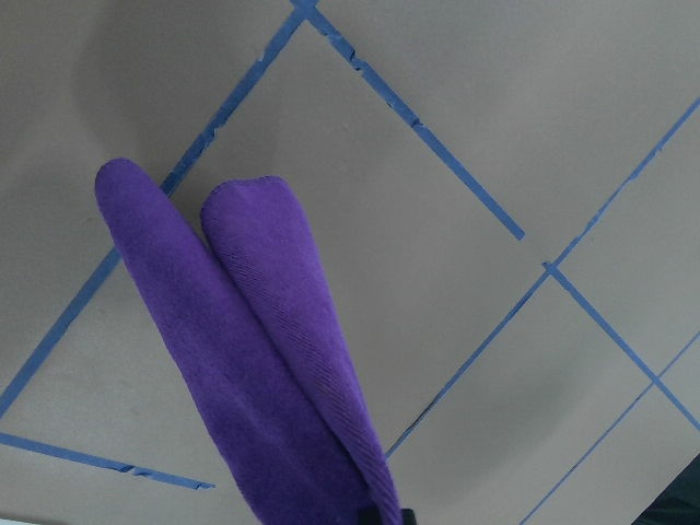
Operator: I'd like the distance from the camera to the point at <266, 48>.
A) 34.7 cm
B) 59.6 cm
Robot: A)
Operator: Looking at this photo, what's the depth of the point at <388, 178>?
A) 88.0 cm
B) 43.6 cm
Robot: B)
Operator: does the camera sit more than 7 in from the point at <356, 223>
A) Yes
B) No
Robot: A)
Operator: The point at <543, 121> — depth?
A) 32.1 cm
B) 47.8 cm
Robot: B)
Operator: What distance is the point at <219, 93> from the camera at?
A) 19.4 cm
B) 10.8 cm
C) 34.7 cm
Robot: C)
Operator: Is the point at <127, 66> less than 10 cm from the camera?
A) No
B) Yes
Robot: A)
